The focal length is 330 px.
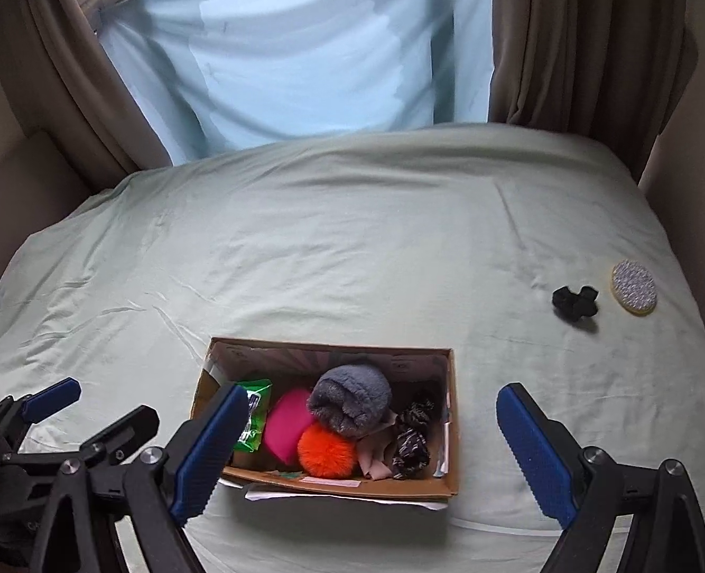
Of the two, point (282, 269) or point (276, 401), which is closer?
point (276, 401)

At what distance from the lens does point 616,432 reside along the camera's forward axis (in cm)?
28.2

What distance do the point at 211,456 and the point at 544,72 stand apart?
33.03 inches

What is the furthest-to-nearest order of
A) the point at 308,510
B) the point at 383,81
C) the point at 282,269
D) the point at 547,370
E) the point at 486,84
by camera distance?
the point at 383,81 → the point at 486,84 → the point at 282,269 → the point at 547,370 → the point at 308,510

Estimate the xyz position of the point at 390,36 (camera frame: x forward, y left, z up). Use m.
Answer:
(0.664, -0.088, 0.661)

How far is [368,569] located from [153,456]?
34.2 centimetres

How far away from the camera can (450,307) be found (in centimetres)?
43.8

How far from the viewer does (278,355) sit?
0.378m

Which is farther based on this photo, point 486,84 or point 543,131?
point 486,84

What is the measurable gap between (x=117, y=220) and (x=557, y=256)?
107.0cm

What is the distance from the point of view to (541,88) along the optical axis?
0.553m

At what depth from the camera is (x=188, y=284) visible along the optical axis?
561 millimetres

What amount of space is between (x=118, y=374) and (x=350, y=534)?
48.9 centimetres

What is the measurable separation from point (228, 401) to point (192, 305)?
0.498 metres

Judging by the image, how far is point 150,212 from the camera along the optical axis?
0.734 m

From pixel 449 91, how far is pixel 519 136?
0.332 metres

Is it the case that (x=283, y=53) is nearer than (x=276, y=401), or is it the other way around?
(x=276, y=401)

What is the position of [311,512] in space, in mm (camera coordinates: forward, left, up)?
(315, 52, -267)

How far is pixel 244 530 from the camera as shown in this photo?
1.009ft

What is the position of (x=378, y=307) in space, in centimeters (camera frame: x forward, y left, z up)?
(45.9, -3.7, -3.0)

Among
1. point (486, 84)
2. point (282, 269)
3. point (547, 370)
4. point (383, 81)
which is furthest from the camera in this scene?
point (383, 81)

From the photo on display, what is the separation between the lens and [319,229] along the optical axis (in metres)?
0.567

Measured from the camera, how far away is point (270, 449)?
1.120 ft
